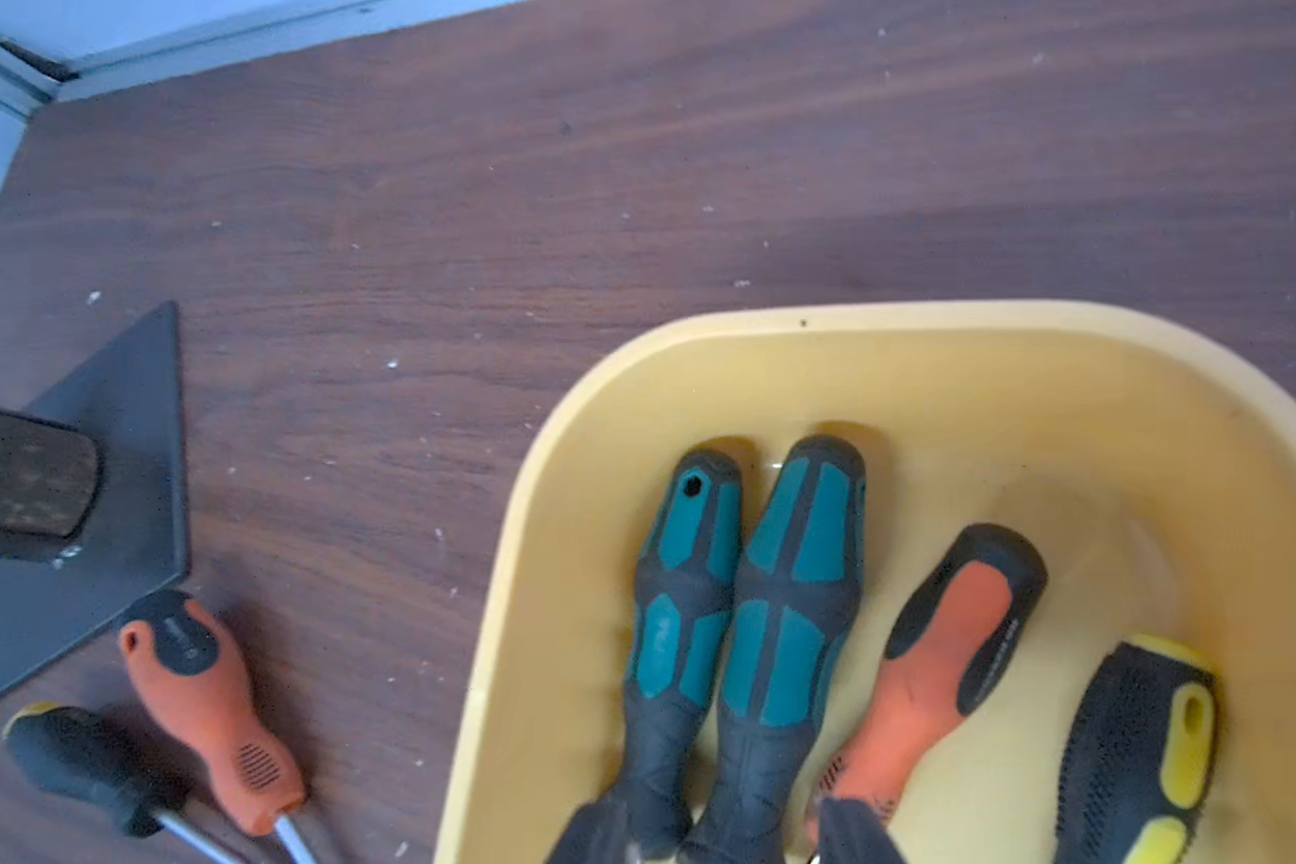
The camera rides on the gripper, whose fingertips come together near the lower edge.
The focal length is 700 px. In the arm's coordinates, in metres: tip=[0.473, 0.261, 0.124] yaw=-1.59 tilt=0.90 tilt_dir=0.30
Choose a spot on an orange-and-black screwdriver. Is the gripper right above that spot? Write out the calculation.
Orange-and-black screwdriver: pixel (966, 613)
Where the gripper would land: (854, 800)
Offset right in the image: about 0.032 m
Offset up in the image: about 0.039 m
Image right, in the arm's axes = (cos(yaw), sin(yaw)) = (cos(-1.59), sin(-1.59)) = (-0.019, -1.000)
Image up, in the arm's axes = (-sin(yaw), cos(yaw)) = (1.000, -0.019)
Move = offset right * image right + offset up * image up = 0.032 * (-0.019, -1.000) + 0.039 * (1.000, -0.019) = (0.038, -0.033) m
New position = tip + move = (0.473, 0.261) + (0.038, -0.033) = (0.511, 0.228) m
Distance to move = sqrt(0.038^2 + (-0.033)^2) = 0.050 m
Lined up (within 0.02 m)? 0.050 >= 0.02, so no
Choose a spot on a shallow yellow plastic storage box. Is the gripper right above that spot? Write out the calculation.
Shallow yellow plastic storage box: pixel (1076, 424)
Where the gripper would land: (854, 800)
Offset right in the image: about 0.062 m
Offset up in the image: about 0.077 m
Image right, in the arm's axes = (cos(yaw), sin(yaw)) = (cos(-1.59), sin(-1.59)) = (-0.019, -1.000)
Image up, in the arm's axes = (-sin(yaw), cos(yaw)) = (1.000, -0.019)
Move = offset right * image right + offset up * image up = 0.062 * (-0.019, -1.000) + 0.077 * (1.000, -0.019) = (0.076, -0.063) m
New position = tip + move = (0.473, 0.261) + (0.076, -0.063) = (0.549, 0.198) m
Distance to move = sqrt(0.076^2 + (-0.063)^2) = 0.099 m
Lined up (within 0.02 m)? 0.099 >= 0.02, so no
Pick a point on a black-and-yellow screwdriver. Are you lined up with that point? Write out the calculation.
Black-and-yellow screwdriver: pixel (1146, 721)
Where the gripper would land: (854, 800)
Offset right in the image: about 0.065 m
Offset up in the image: about 0.017 m
Image right, in the arm's axes = (cos(yaw), sin(yaw)) = (cos(-1.59), sin(-1.59)) = (-0.019, -1.000)
Image up, in the arm's axes = (-sin(yaw), cos(yaw)) = (1.000, -0.019)
Move = offset right * image right + offset up * image up = 0.065 * (-0.019, -1.000) + 0.017 * (1.000, -0.019) = (0.016, -0.065) m
New position = tip + move = (0.473, 0.261) + (0.016, -0.065) = (0.489, 0.196) m
Distance to move = sqrt(0.016^2 + (-0.065)^2) = 0.067 m
Lined up (within 0.02 m)? 0.067 >= 0.02, so no
